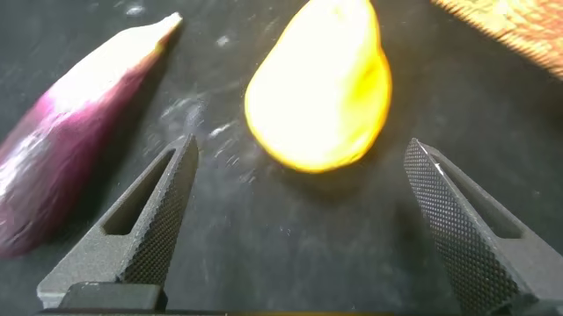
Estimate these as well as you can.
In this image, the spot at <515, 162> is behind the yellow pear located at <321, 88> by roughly 4.7 cm.
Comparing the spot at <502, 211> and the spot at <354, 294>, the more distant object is the spot at <354, 294>.
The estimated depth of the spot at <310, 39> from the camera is 10.9 cm.
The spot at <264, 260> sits 17.1 cm from the camera.
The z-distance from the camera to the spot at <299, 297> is 16.8 cm.
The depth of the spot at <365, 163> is 16.7 cm.
